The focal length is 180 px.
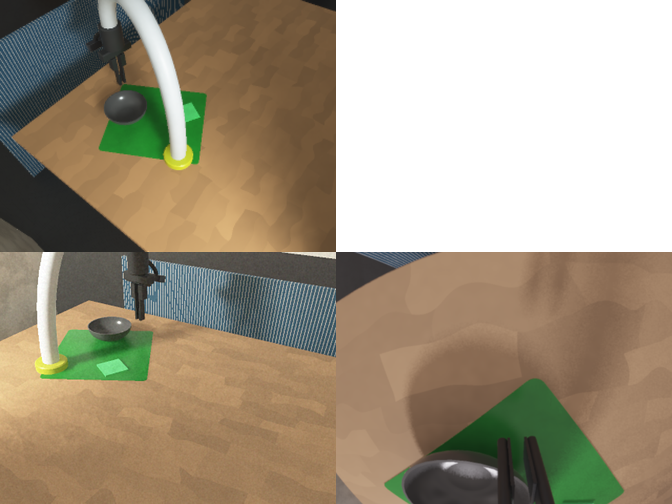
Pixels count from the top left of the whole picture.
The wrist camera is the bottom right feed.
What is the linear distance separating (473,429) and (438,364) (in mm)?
74

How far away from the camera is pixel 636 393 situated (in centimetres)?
18.0

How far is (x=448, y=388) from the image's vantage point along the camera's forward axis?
167 millimetres

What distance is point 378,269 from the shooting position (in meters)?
0.62

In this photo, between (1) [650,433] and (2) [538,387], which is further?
(1) [650,433]

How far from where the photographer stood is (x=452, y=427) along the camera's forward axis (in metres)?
0.18

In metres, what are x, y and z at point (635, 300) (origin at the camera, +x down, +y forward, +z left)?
(-0.079, 0.145, -0.138)

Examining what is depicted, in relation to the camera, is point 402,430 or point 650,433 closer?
point 402,430

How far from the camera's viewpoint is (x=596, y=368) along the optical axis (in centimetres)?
16.7

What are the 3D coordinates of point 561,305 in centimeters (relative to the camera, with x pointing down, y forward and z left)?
(-6.3, 14.7, -5.1)

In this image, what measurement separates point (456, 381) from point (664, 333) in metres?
0.24

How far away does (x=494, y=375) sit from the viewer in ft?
0.54

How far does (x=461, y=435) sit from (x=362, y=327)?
15.4 cm

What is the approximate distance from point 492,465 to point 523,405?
6.5 centimetres

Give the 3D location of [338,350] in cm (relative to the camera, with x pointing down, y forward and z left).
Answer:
(-2.8, 14.8, 18.9)

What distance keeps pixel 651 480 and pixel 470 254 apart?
1.581ft

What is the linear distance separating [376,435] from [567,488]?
0.27 m

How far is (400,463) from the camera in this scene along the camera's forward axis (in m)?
0.20

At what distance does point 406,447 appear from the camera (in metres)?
0.19

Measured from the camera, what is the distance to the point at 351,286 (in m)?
0.63
